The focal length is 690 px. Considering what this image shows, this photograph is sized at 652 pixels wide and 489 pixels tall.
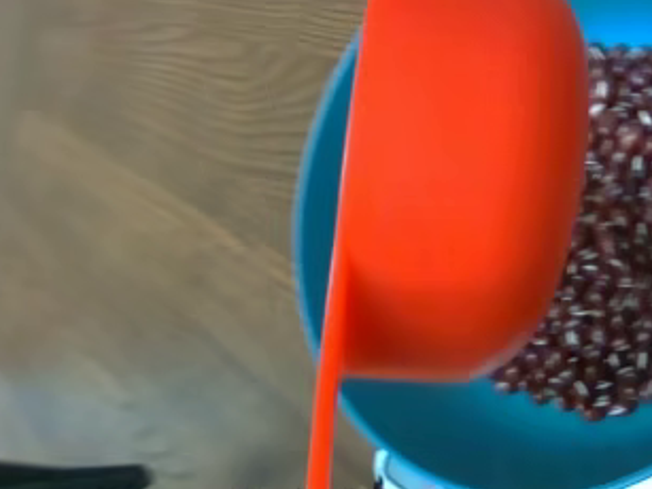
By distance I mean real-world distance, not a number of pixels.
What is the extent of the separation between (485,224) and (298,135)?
345 millimetres

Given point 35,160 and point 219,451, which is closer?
point 219,451

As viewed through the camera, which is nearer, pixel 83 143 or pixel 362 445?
pixel 362 445

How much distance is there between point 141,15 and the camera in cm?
63.2

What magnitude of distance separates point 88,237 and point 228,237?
0.763ft

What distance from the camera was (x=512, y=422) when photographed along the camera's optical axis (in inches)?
8.93

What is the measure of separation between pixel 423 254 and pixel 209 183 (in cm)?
41.9

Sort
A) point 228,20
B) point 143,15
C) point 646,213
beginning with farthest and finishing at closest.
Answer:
point 143,15 → point 228,20 → point 646,213

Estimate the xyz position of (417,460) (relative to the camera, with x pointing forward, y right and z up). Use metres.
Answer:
(0.198, 0.027, -0.063)

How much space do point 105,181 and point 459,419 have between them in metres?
0.490

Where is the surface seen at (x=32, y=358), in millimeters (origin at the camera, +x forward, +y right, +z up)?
(705, -302, -118)

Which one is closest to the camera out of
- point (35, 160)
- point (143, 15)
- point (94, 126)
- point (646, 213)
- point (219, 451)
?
point (646, 213)

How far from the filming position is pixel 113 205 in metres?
0.614

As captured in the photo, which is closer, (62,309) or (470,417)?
(470,417)

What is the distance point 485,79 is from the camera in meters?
0.096

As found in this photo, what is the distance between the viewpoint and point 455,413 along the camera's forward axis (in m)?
0.230

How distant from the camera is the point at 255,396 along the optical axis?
421 millimetres

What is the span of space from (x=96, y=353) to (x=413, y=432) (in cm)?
44.2

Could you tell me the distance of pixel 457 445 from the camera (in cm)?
21.1

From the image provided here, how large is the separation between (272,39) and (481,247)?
15.81 inches

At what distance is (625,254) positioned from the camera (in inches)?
8.25

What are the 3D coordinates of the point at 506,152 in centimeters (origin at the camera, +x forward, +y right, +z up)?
(9.5, 2.5, 1.2)

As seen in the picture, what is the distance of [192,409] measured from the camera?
472 mm
